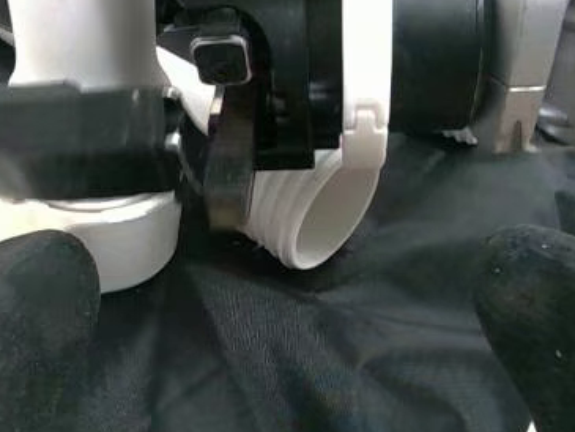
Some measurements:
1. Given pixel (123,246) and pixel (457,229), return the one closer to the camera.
pixel (123,246)
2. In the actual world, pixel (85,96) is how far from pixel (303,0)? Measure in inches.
2
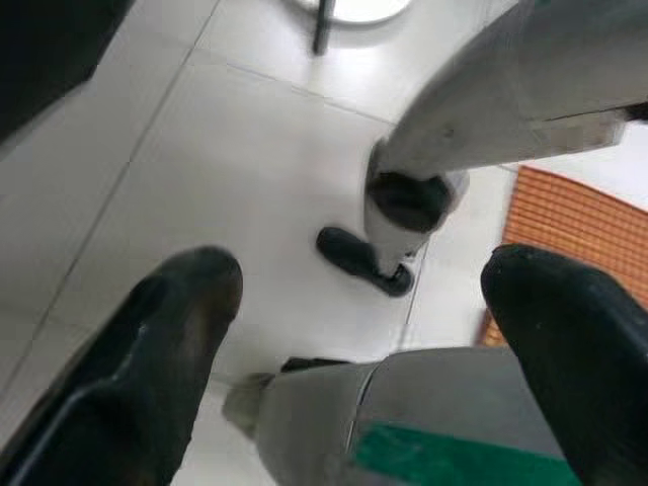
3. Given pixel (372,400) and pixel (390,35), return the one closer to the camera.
pixel (372,400)
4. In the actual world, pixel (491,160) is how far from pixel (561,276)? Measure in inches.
9
